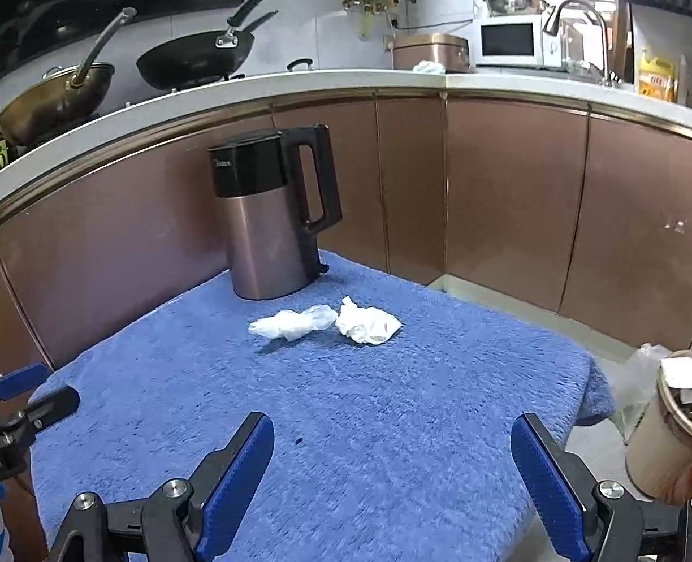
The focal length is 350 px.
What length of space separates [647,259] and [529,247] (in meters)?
0.366

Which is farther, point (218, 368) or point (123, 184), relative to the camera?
point (123, 184)

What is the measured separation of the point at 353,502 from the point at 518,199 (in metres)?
0.942

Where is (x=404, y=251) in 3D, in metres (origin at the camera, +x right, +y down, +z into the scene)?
(0.175, -0.091, 1.042)

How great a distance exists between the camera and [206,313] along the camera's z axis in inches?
19.90

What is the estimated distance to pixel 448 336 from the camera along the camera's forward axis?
38.8 centimetres

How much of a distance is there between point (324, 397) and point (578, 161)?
857 mm

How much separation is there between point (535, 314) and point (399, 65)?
1.130m

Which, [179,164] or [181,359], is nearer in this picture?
[181,359]

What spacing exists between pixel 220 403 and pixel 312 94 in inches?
24.48

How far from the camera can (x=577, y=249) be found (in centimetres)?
82.3

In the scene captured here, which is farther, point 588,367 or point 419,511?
point 588,367

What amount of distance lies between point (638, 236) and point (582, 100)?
0.383m

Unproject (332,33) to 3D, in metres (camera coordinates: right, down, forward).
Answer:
(-0.097, -1.050, 1.205)

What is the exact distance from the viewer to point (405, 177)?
3.111ft

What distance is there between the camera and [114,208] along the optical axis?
477 mm

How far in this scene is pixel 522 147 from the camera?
2.747ft

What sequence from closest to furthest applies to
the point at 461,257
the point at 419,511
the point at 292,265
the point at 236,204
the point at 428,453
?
the point at 419,511
the point at 428,453
the point at 236,204
the point at 292,265
the point at 461,257

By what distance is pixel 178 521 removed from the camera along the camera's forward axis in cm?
5.8

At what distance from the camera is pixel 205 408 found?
335 millimetres

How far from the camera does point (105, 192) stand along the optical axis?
1.500ft

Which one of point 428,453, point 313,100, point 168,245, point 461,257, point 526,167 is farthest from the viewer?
point 461,257

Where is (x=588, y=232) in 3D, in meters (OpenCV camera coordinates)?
(0.651, -0.153, 0.780)
